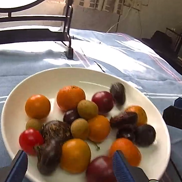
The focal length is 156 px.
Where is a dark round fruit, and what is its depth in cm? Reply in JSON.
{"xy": [118, 93], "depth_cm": 25.9}
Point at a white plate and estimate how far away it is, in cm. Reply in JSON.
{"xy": [71, 70], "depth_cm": 30.2}
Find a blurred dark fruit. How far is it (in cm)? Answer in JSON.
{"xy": [48, 155], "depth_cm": 15.7}
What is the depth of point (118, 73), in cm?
40.6
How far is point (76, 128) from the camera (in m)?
0.190
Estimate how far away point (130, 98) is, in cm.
29.1
